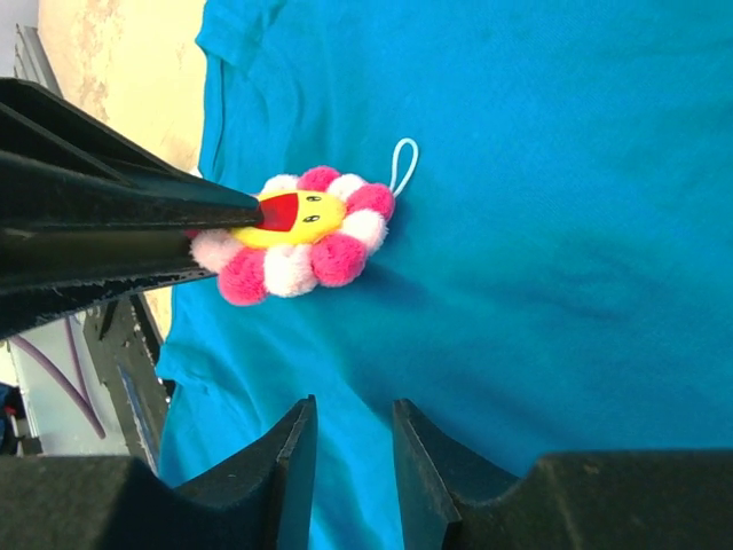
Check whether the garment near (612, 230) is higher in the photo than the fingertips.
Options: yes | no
yes
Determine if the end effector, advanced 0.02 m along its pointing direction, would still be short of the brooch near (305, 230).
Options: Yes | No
Yes
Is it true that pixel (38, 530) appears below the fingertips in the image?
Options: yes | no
yes
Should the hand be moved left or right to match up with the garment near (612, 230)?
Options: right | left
right
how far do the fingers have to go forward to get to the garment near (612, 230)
0.017 m
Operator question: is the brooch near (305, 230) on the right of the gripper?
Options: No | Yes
No
